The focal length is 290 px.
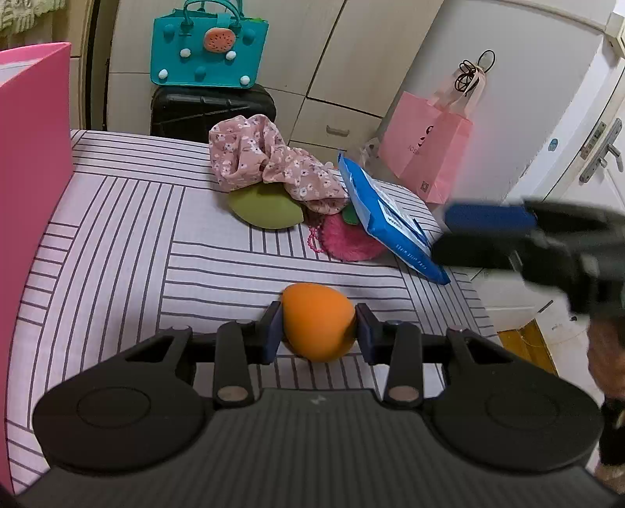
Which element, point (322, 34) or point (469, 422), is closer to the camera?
point (469, 422)

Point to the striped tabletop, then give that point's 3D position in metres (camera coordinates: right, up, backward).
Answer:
(117, 250), at (-0.126, -0.006, -0.156)

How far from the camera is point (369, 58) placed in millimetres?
887

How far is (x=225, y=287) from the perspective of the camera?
172mm

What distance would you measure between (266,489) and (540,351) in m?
1.75

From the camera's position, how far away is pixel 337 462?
0.04 metres

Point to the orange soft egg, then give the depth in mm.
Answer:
(318, 326), 134 mm

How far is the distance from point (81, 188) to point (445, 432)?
25.7 cm

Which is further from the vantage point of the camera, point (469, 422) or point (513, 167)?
point (513, 167)

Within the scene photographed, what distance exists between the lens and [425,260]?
0.22m

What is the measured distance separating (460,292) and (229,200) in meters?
0.23

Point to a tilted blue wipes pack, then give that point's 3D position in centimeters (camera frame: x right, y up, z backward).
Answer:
(387, 219), at (4.8, 1.5, -19.0)

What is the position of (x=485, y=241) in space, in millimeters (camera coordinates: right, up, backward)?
(71, 0, -107)

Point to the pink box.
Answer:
(31, 156)

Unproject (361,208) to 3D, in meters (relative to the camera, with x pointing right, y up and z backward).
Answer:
(0.030, 0.022, -0.186)

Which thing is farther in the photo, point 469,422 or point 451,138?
point 451,138

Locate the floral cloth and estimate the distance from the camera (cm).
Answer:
(270, 162), 17.1 cm

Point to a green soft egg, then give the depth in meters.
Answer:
[266,209], 0.200 meters

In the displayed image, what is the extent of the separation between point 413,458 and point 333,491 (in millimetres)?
16

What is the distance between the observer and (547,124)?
1.548 feet

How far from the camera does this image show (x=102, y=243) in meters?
0.15

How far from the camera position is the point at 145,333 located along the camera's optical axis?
131 mm

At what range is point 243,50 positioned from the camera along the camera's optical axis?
2.068ft
